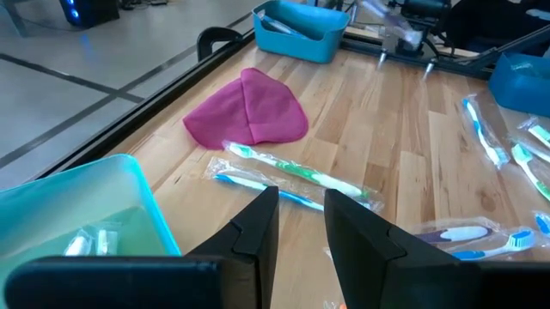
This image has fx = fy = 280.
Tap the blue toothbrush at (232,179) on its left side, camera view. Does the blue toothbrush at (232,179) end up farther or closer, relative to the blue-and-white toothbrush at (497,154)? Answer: closer
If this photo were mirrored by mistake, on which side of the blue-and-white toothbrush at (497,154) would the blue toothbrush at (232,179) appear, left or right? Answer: right
